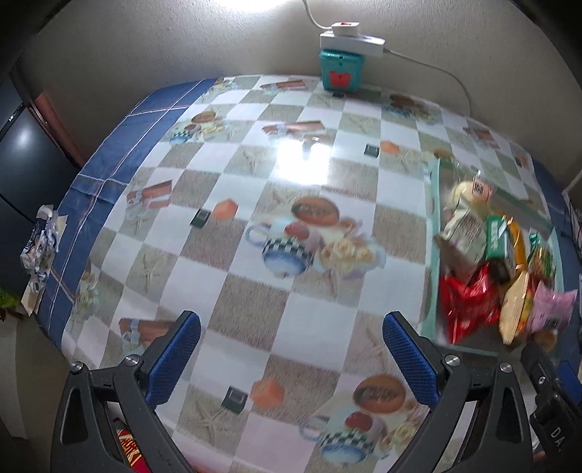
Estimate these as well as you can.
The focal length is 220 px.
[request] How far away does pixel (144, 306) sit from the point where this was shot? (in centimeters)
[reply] around 21.2 centimeters
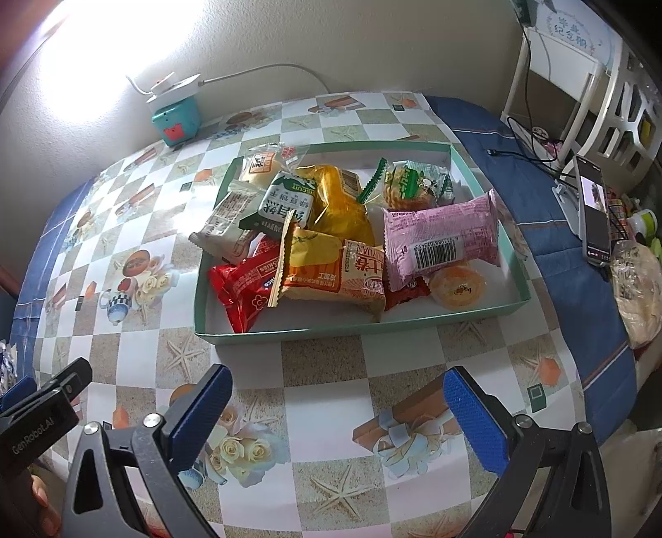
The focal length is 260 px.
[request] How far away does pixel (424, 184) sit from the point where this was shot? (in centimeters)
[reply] around 21.2 centimeters
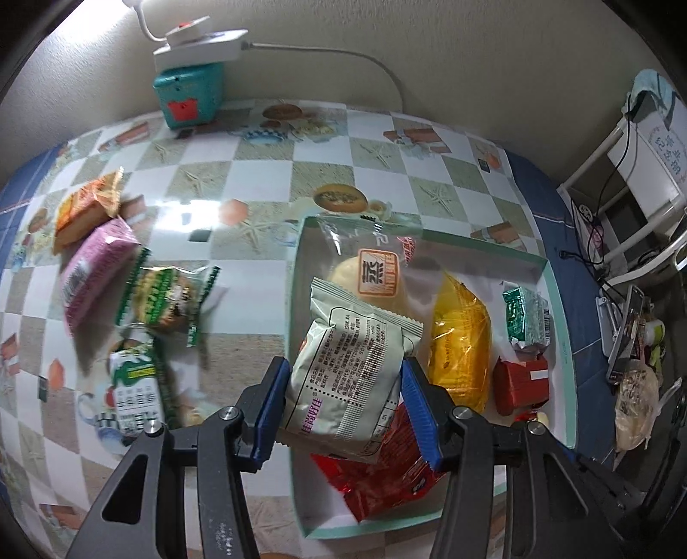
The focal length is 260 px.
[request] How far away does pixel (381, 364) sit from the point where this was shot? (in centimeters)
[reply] around 11.4 centimeters
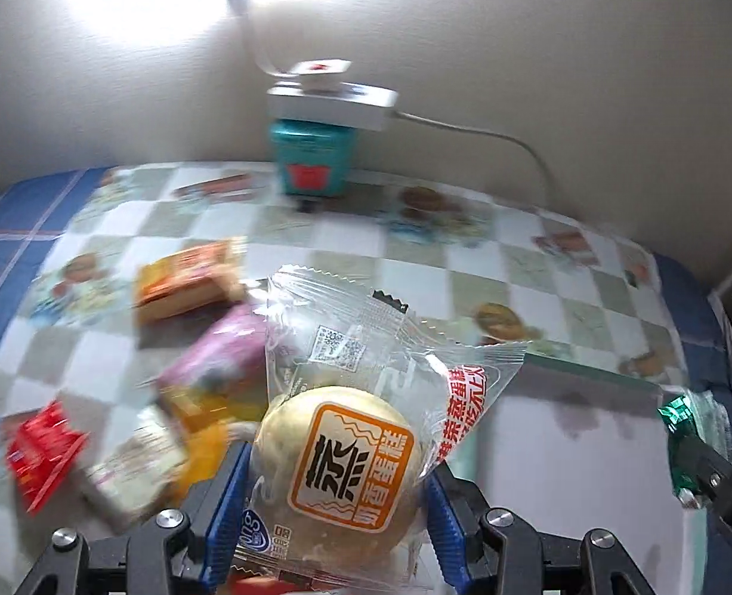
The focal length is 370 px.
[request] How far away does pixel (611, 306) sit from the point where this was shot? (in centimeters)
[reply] around 36.8 centimeters
